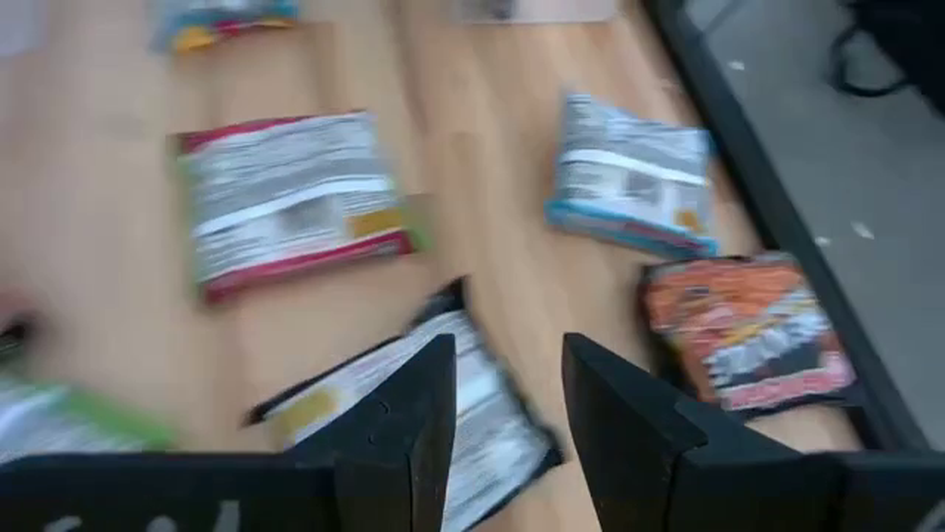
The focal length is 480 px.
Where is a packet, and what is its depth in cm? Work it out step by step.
Pixel: (631, 198)
Endpoints: (559, 158), (712, 198)
Apparent size = sqrt((712 - 559)**2 + (198 - 158)**2) = 158 px
Physical size ~ 11.8 cm
Distance = focal length * physical size / apparent size = 480 * 11.8 / 158 = 35.8 cm
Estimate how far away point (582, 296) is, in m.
0.338
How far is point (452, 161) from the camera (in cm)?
36.4
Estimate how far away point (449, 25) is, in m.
0.420
